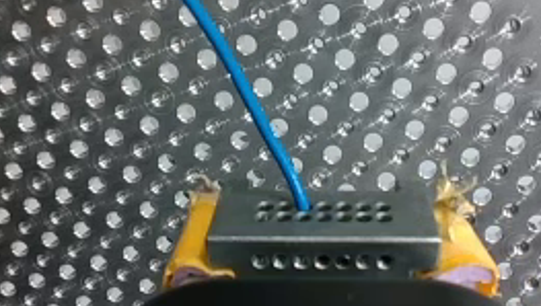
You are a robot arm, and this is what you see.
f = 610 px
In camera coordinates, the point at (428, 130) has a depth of 27.4 centimeters.
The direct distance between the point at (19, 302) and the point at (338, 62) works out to 22.6 centimeters.
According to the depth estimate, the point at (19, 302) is 35.5 centimeters from the camera.
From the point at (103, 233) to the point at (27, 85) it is 8.2 centimeters.
